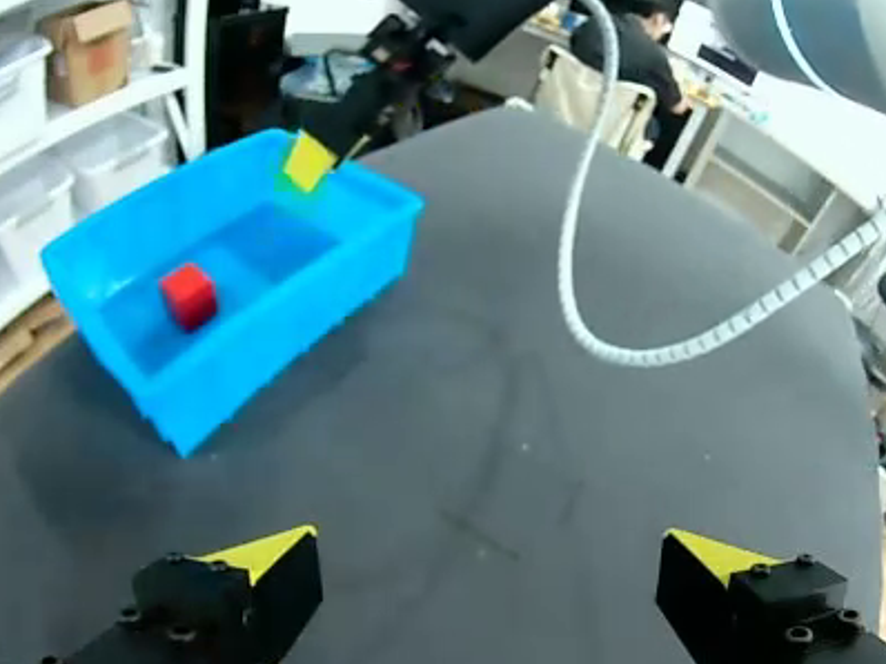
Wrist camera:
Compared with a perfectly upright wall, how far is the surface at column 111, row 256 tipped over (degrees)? 4
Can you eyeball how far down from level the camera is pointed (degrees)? 45
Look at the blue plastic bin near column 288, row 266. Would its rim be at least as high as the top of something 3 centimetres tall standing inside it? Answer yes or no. Yes
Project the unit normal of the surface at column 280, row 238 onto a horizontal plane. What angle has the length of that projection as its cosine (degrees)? 89
